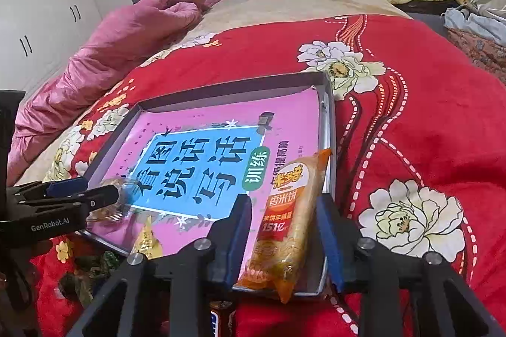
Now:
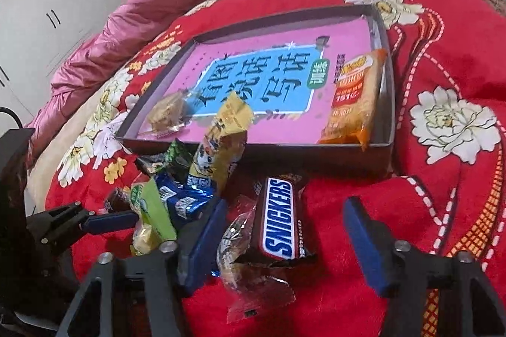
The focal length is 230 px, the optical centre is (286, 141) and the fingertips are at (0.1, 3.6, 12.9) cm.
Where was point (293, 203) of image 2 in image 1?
out of view
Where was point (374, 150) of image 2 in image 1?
[300, 298]
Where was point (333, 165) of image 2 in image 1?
[262, 297]
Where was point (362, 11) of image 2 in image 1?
[312, 80]
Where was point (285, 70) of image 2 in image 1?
[222, 161]
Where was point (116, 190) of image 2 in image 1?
[66, 275]
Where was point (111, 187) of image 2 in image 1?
[62, 268]
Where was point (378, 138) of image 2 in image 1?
[307, 282]
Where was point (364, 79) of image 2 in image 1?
[295, 206]
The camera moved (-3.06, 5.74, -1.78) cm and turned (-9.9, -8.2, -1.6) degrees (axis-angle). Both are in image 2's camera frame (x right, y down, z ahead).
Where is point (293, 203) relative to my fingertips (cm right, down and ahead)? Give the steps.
Match in image 1: out of view, so can't triangulate
Estimated depth ≈ 12.9 cm
Right of the camera = (x - centre x) × depth / focal length = (293 - 286) × 12.9 / 230 = 0.4 cm
Down from the camera = (y - centre y) × depth / focal length = (203 - 141) × 12.9 / 230 = 3.5 cm
From the fingertips = (right, down, depth) - fingertips = (0.4, 3.5, 12.9) - (0.1, 3.6, 12.9) = (0.3, -0.1, 0.0) cm
Would closing now pinch that exact spot? yes
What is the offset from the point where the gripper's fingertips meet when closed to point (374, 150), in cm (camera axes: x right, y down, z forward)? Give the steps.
Match in image 1: (300, 298)
Lens distortion: too large to triangulate
Estimated depth ≈ 12.6 cm
Right of the camera ≈ 5.1 cm
Down from the camera ≈ 0.5 cm
From the fingertips = (right, down, depth) - fingertips = (5.1, 0.5, 12.6) - (0.1, 3.6, 12.9) = (5.0, -3.1, -0.3) cm
Would closing now pinch that exact spot? no
